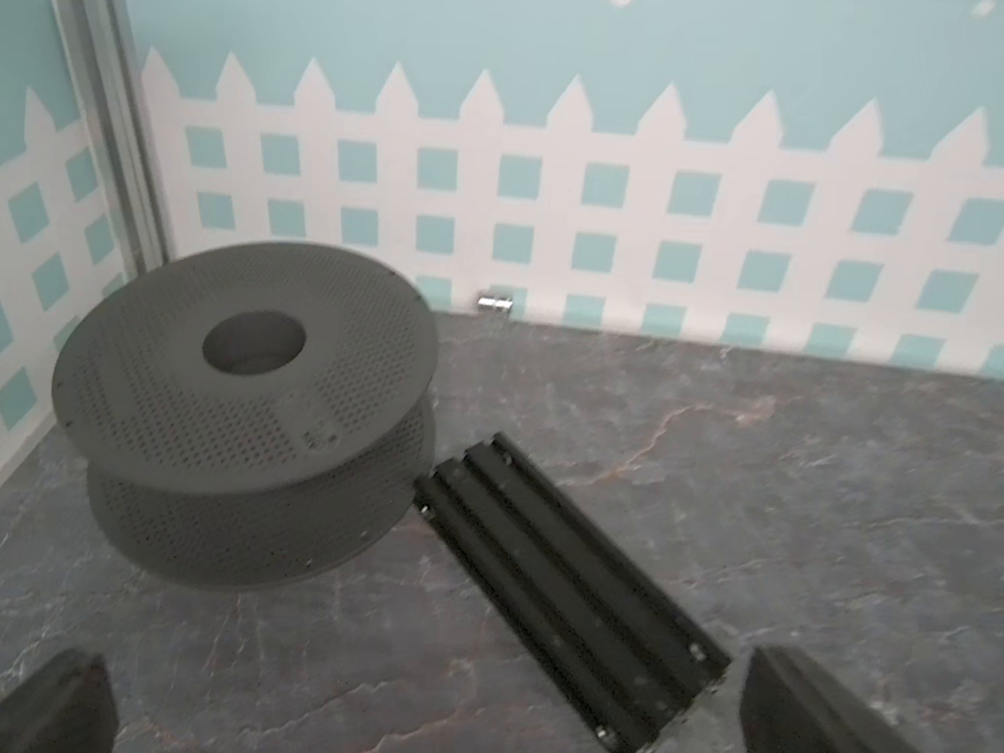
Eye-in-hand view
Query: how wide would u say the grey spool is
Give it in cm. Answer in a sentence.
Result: Width-wise, the grey spool comes in at 16.6 cm.
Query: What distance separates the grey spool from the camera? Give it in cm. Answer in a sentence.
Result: In camera coordinates, the grey spool has a depth of 31.6 cm.
